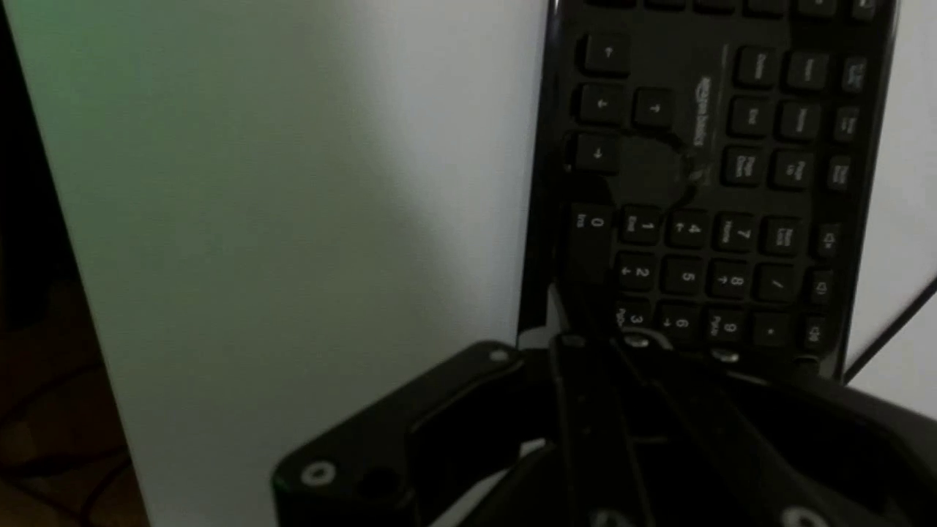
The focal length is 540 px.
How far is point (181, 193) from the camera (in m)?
0.217
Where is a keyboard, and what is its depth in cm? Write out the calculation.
Pixel: (687, 277)
Edge pixels: (536, 141), (869, 189)
Apparent span = sqrt((869 - 536)**2 + (189 - 141)**2) = 336 px
Real span ~ 13.4 cm
Distance = focal length * real span / apparent span = 540 * 13.4 / 336 = 21.5 cm
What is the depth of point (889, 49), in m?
0.211
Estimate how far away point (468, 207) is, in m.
0.226
